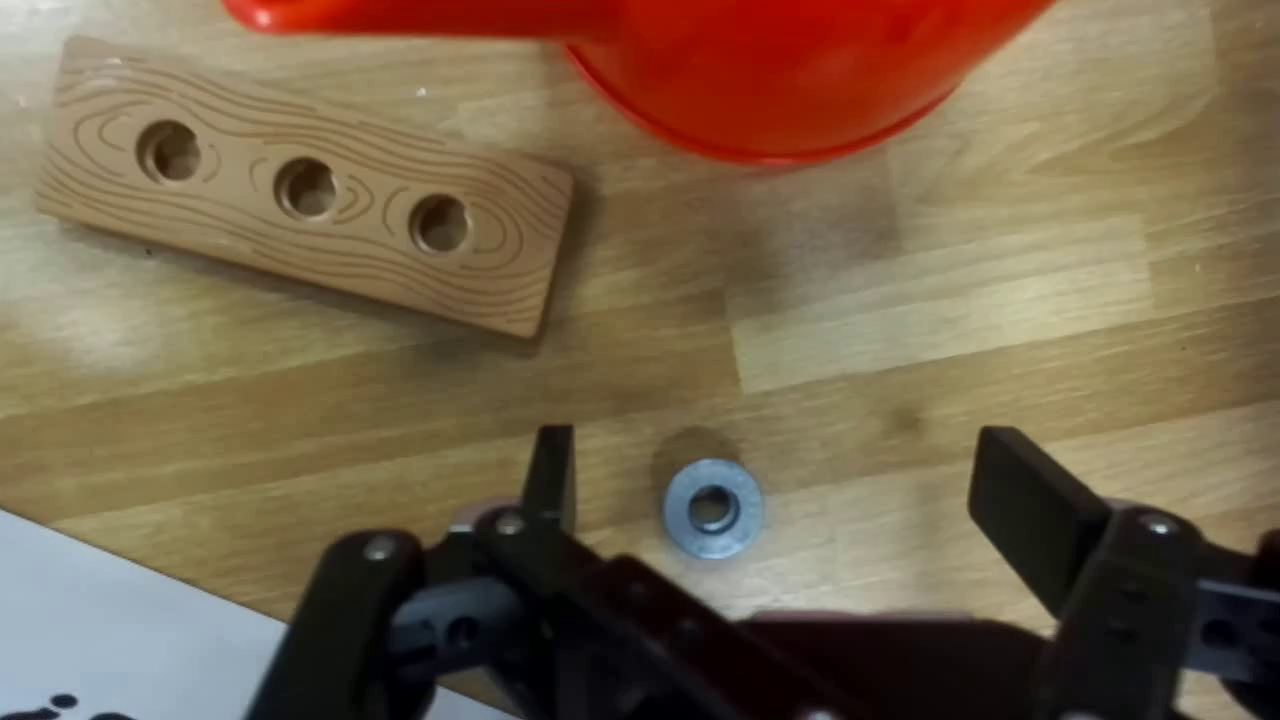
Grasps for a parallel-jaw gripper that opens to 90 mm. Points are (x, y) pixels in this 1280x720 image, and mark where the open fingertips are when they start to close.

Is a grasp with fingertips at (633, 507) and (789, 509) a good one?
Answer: Yes

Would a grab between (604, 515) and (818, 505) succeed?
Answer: Yes

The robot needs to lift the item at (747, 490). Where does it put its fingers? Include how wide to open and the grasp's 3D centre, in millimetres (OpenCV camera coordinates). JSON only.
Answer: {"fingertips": [[627, 550], [792, 456]], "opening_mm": 45, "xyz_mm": [17, 34, 176]}

